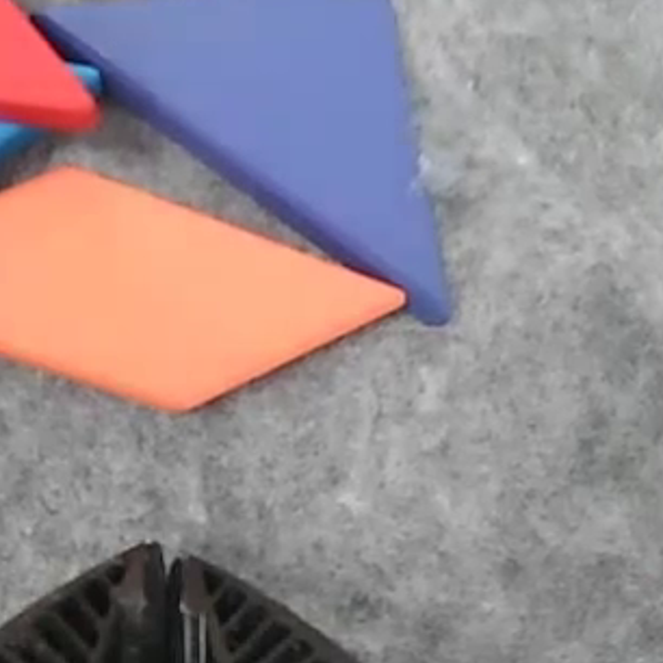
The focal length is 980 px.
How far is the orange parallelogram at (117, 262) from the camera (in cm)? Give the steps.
Real span ≈ 2.7 cm
Edge pixels: (78, 379), (142, 188)
Span in the image = √((142 − 78)² + (379 − 188)²) = 201 px
Distance from the camera = focal length × real span ÷ span in the image = 980 × 2.7 ÷ 201 = 13.2 cm
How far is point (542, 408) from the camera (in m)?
0.148
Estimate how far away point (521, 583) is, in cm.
14.6
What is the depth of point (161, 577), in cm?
12.8
